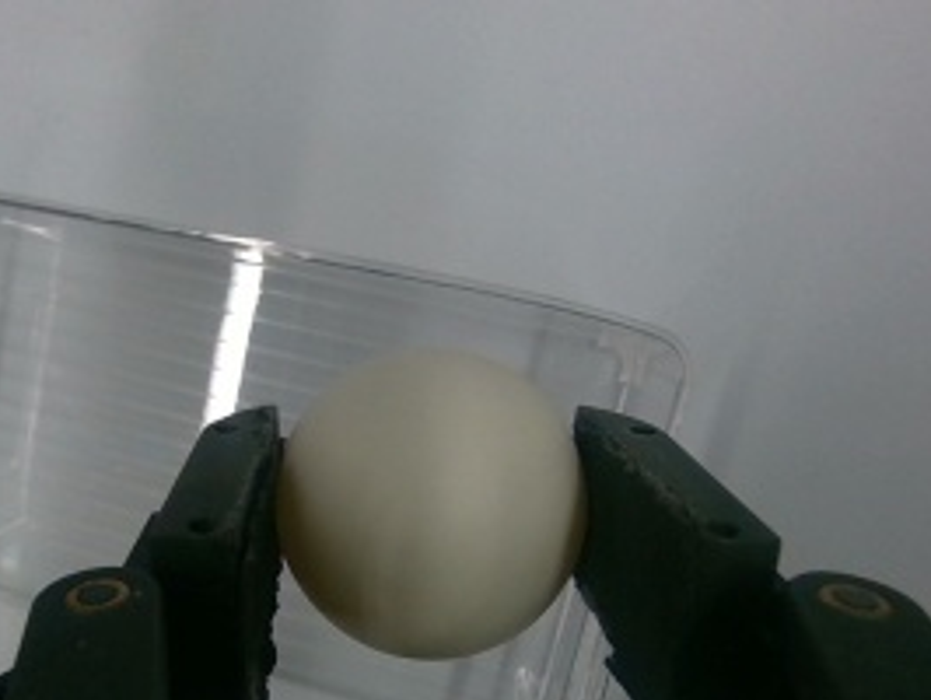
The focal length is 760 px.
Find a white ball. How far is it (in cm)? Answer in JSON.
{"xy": [428, 488], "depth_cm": 7.9}
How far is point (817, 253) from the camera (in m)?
0.24
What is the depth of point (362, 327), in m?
0.27
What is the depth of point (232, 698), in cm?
7.2
